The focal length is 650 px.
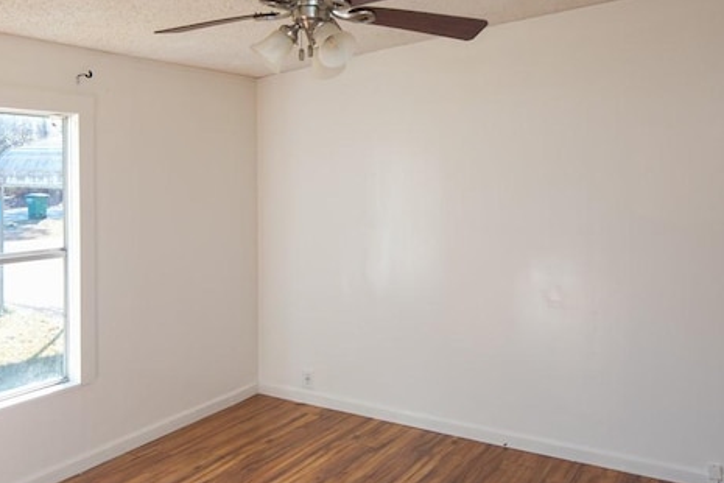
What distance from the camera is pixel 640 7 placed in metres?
3.37

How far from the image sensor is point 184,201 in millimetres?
4284

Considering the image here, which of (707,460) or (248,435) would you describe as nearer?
(707,460)

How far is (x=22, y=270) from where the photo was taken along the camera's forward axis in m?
3.43

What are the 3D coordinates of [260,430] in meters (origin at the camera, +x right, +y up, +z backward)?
(-0.66, -1.23, -4.20)

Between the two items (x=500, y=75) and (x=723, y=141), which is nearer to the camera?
(x=723, y=141)

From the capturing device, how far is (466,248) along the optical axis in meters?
4.00

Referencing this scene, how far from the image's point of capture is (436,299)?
4.14 metres

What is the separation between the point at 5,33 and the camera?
322 cm

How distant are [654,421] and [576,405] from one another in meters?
0.40

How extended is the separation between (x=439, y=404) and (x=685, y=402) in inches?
55.9

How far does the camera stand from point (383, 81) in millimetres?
4238

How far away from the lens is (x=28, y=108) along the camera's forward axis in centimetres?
331

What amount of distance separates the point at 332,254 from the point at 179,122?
1352 mm

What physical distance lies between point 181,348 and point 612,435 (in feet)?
8.83

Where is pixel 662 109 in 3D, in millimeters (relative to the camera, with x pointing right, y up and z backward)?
(1515, 663, -3363)

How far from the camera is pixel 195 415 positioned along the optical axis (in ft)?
14.4

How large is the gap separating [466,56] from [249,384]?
2.80 metres

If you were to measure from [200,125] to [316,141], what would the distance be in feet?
2.64

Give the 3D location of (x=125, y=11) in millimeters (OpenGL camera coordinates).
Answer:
(-1086, 1052, -2975)

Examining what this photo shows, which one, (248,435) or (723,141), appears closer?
(723,141)
